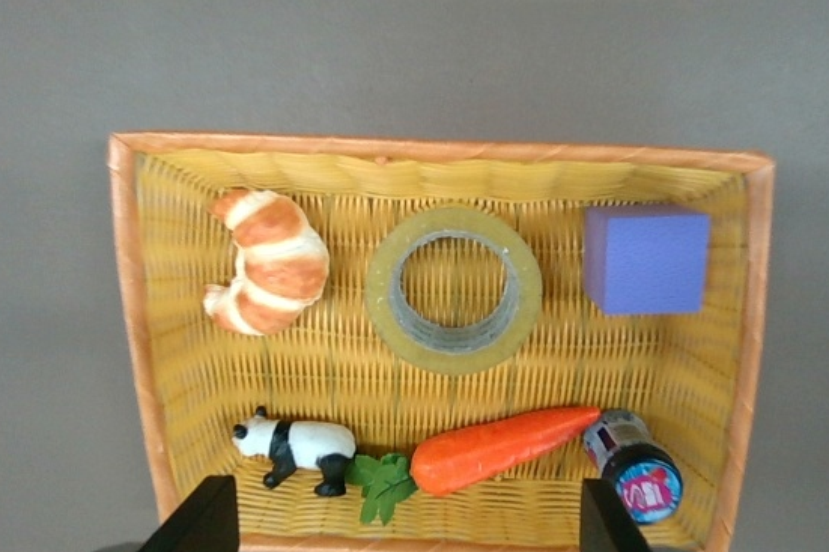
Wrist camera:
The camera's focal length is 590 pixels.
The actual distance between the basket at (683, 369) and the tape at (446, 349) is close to 0.17m.
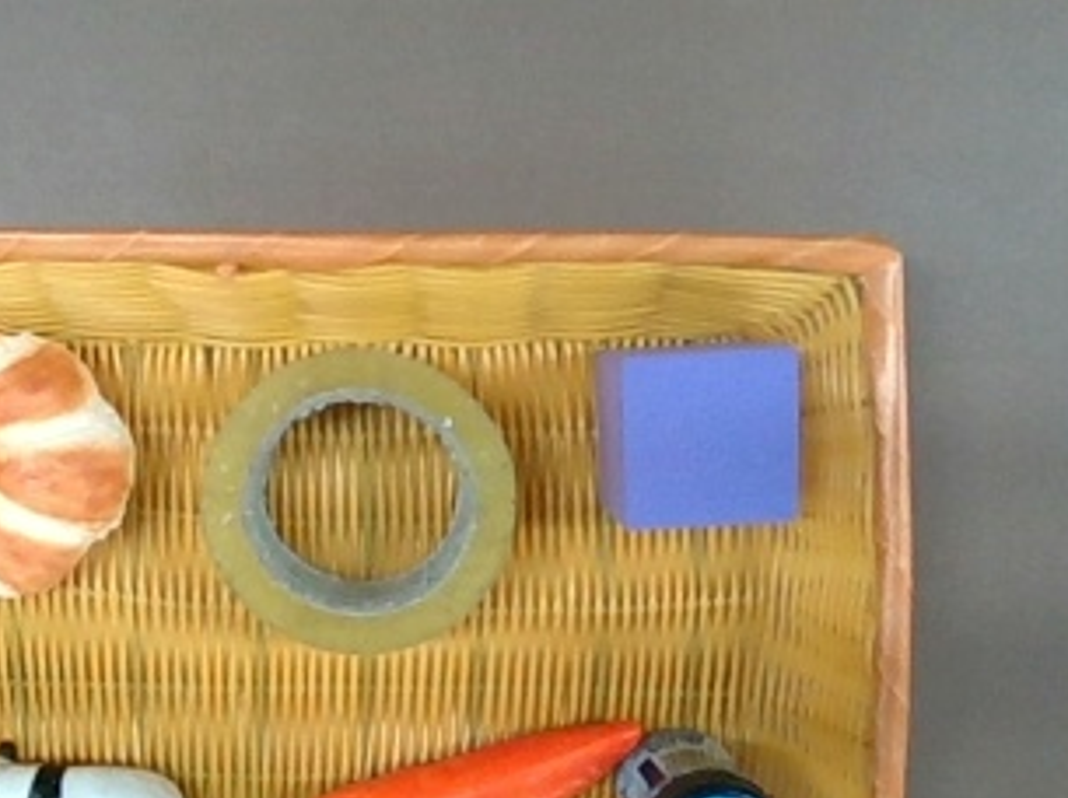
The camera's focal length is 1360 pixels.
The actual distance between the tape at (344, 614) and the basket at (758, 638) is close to 0.17m.
